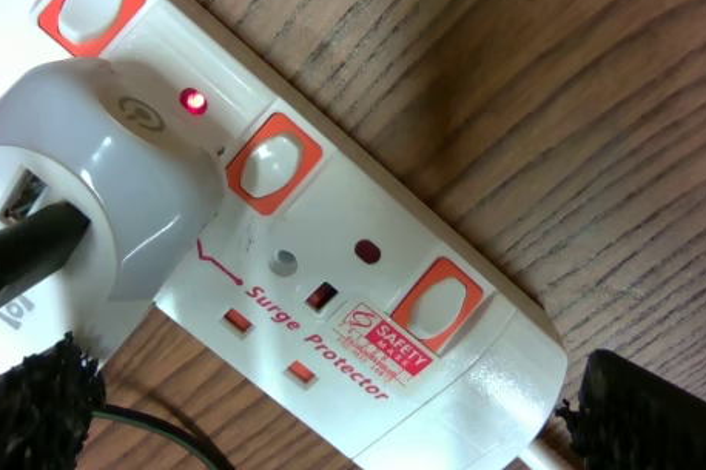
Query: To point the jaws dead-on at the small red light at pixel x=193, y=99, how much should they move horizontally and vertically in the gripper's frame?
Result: 1.3 inches left and 1.7 inches up in the gripper's own frame.
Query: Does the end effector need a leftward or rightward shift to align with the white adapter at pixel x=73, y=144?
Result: Left, that's it.
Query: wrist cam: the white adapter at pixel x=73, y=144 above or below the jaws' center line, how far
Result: A correction of 1.7 inches up.
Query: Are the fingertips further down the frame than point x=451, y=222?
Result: Yes.
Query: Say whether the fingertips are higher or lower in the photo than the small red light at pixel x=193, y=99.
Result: In the photo, the fingertips appear lower than the small red light at pixel x=193, y=99.
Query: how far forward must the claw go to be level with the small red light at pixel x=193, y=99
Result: 1.6 inches or so.
